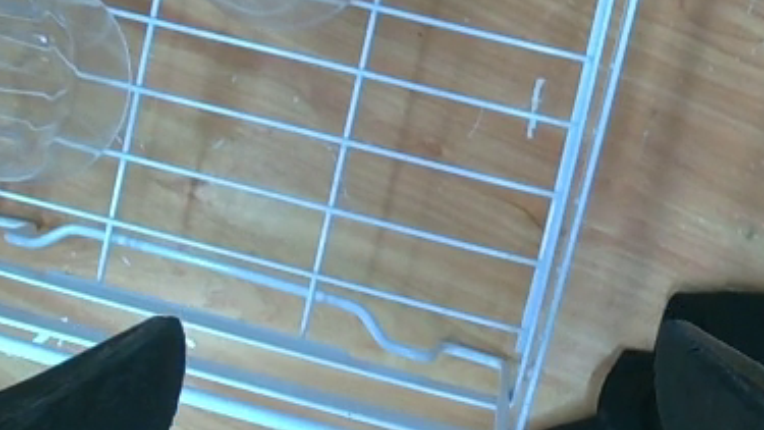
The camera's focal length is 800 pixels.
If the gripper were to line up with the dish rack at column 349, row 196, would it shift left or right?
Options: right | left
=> left
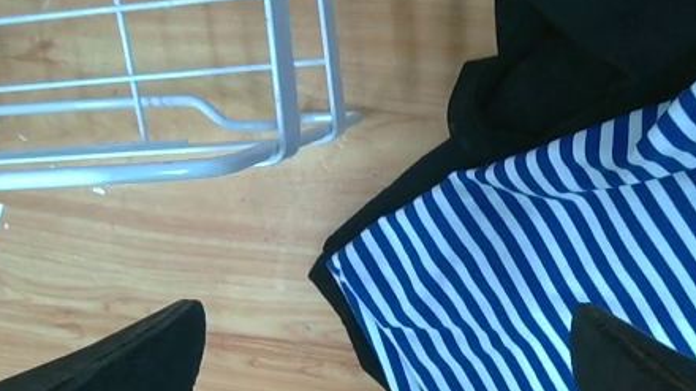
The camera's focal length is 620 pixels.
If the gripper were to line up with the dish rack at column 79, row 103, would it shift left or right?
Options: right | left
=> left
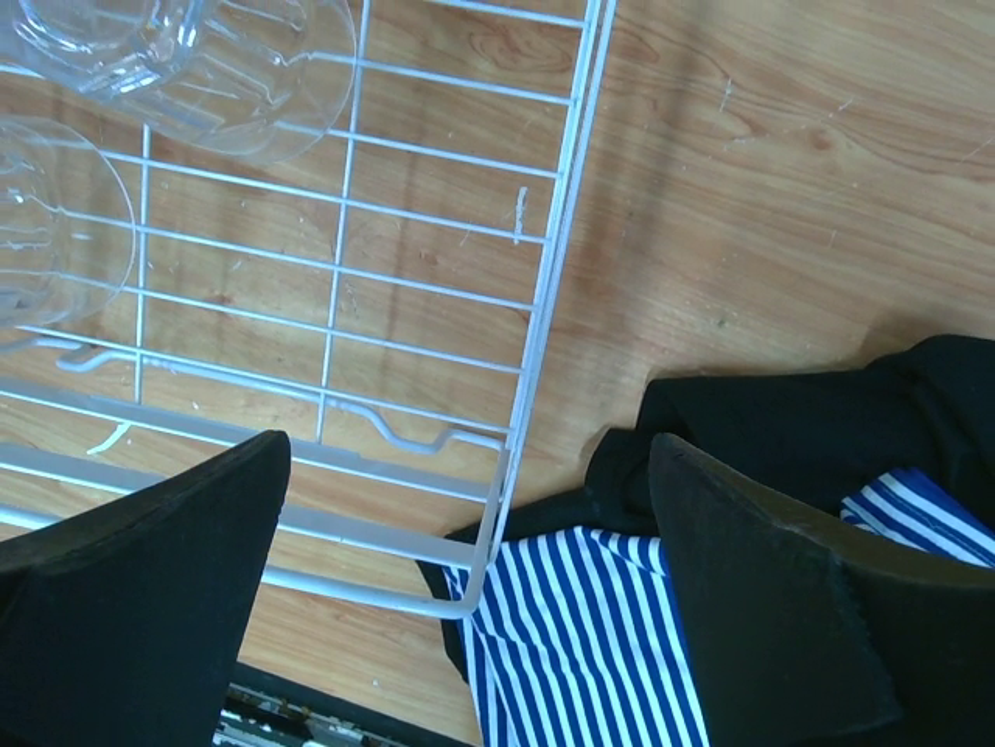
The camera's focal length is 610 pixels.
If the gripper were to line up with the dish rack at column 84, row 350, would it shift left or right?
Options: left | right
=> left
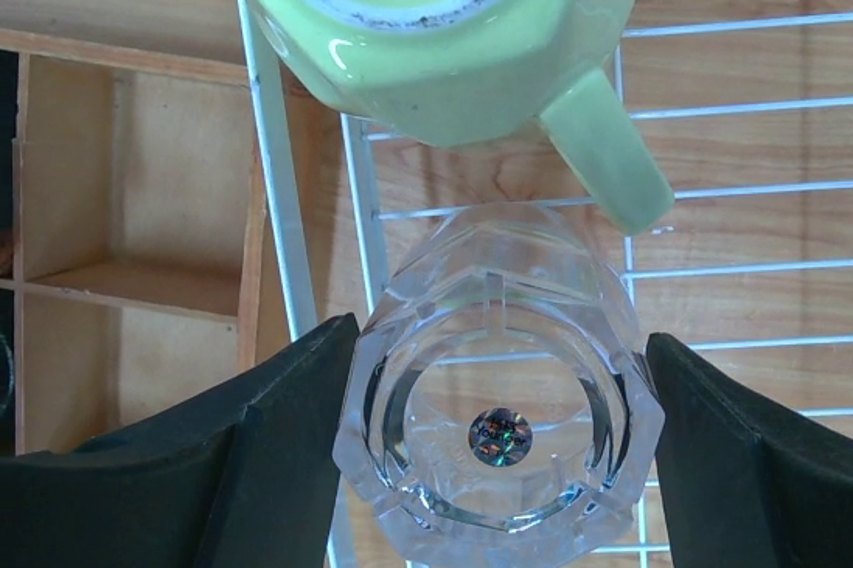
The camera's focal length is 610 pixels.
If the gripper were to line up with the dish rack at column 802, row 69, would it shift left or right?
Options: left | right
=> right
